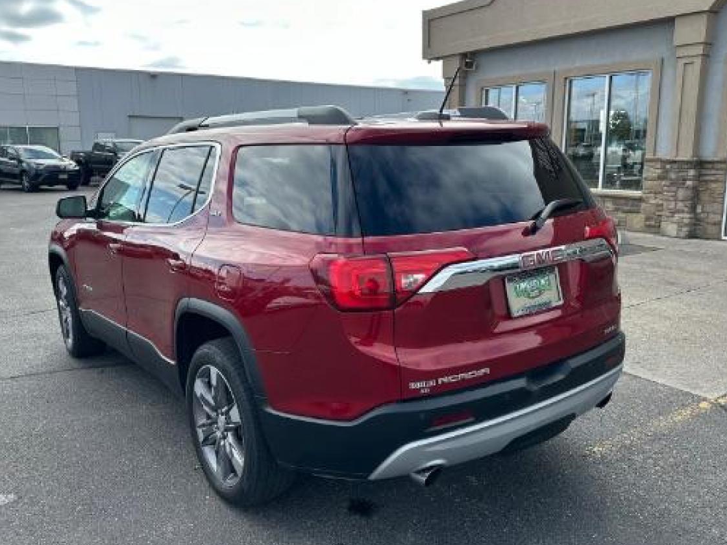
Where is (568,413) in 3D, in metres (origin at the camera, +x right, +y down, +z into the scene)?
(0.91, 0.63, 2.98)

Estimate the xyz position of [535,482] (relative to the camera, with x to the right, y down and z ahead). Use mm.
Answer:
(875, 1071, 3425)

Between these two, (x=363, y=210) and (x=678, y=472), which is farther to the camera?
(x=678, y=472)

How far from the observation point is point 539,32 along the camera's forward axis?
13.4 m

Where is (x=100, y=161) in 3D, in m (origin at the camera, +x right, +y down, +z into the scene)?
(-10.35, -4.34, 26.91)

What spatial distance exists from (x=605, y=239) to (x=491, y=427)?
3.85ft

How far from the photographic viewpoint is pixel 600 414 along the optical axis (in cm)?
421

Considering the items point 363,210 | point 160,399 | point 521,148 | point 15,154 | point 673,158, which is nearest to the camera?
point 363,210

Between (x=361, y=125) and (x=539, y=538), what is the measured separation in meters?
1.95

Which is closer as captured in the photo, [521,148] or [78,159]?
[521,148]

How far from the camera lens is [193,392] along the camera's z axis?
347cm

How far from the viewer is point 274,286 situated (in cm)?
276

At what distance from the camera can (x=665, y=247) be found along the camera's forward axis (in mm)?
10573

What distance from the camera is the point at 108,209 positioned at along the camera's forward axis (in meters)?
4.67

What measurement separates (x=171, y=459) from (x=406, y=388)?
1.83 metres

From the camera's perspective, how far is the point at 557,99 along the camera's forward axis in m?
13.5

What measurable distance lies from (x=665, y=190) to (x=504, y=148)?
31.9 feet

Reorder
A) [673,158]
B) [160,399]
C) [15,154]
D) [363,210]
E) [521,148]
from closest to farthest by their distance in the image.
[363,210]
[521,148]
[160,399]
[673,158]
[15,154]

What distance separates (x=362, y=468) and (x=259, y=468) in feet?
1.90

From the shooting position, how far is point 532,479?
11.3 feet

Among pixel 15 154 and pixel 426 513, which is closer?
pixel 426 513

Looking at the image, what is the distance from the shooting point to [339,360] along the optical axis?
257cm

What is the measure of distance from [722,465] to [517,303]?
172 cm
